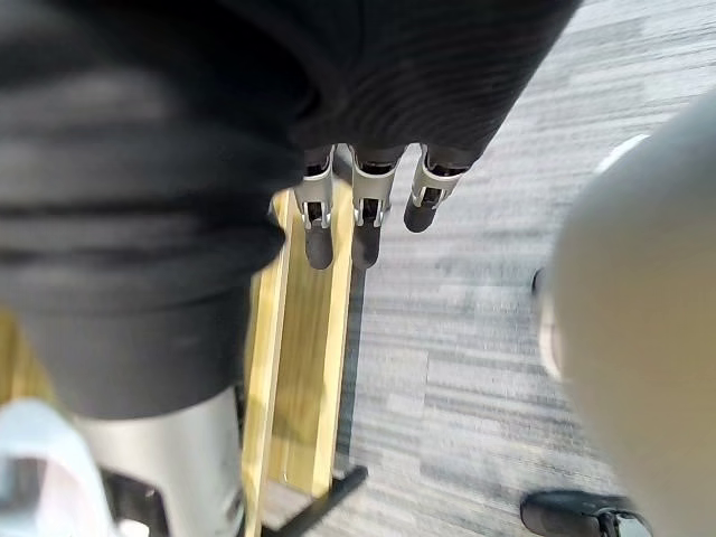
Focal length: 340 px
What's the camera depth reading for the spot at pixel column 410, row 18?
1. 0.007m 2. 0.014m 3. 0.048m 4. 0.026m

3

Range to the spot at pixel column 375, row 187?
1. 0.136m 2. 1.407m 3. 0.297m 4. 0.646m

1

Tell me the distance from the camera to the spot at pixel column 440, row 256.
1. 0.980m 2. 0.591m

2

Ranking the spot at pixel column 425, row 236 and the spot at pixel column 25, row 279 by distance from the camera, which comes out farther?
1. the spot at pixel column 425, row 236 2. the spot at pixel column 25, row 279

1

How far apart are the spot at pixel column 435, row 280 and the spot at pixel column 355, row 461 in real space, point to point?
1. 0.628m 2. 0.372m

2

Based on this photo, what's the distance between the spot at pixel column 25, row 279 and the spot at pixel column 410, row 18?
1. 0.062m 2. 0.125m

1

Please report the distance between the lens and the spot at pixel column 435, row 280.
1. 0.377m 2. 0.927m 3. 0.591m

3

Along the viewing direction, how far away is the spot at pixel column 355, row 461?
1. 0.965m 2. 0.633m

2

